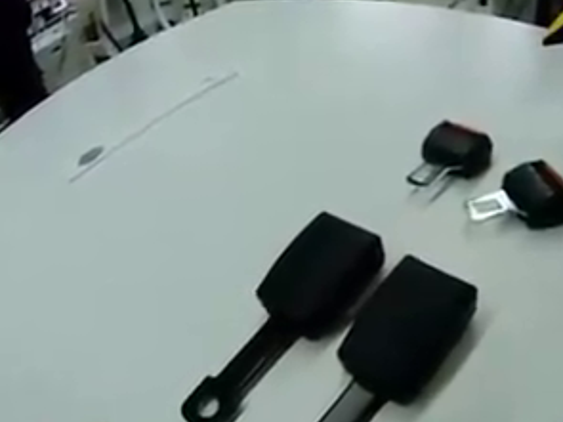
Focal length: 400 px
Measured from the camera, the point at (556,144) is 30.7 centimetres away.
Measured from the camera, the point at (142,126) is 49.7 centimetres away.
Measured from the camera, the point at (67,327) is 28.0 centimetres away.
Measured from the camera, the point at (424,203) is 28.8 centimetres away.
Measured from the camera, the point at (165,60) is 70.1 centimetres away.
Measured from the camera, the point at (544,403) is 16.1 centimetres away.
